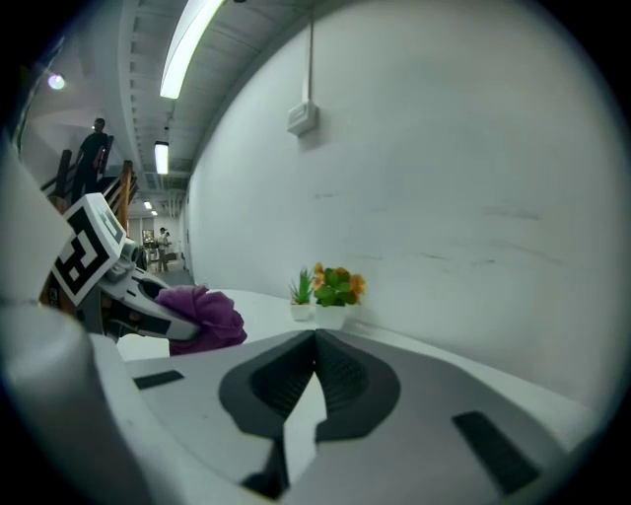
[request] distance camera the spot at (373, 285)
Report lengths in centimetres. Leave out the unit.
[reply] 32.5
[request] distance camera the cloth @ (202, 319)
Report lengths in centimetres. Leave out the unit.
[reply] 13.6
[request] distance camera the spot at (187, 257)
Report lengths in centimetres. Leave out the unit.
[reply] 283.3
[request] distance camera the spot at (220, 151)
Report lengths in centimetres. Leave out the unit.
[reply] 97.7
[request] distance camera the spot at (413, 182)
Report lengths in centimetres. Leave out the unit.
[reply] 24.7
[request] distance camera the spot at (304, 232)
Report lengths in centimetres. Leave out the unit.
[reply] 44.5
